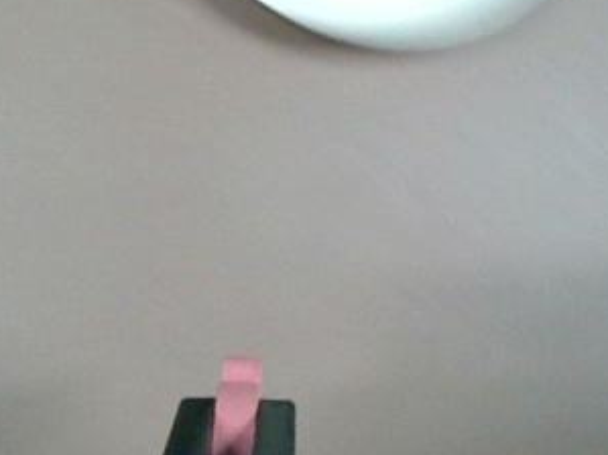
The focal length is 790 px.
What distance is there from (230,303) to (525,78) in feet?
0.57

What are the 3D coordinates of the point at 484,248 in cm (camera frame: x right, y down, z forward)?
(8.3, 0.9, 36.4)

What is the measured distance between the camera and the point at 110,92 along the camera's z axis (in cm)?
34.2

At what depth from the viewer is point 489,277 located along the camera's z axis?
36.4 cm

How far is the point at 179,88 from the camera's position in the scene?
346 mm

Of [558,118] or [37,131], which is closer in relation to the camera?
[37,131]

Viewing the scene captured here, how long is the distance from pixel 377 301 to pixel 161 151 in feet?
0.38

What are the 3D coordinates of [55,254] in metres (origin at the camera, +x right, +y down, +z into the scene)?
(-0.106, 0.011, 0.335)

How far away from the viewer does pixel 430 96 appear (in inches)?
14.32

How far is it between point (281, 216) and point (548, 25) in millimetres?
158

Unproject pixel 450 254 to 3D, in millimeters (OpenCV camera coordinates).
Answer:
(66, 12, 361)

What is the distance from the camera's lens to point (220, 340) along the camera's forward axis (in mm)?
344

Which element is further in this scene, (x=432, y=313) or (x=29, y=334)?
(x=432, y=313)

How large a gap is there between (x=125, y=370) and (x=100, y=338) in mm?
17

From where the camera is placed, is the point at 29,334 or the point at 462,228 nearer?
the point at 29,334

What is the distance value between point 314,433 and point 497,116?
0.17 meters

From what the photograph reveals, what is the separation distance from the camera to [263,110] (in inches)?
13.84

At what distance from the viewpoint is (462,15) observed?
349mm

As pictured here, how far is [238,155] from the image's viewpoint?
1.145 feet

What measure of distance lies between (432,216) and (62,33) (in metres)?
0.18

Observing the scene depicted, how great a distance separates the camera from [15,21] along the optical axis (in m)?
0.34
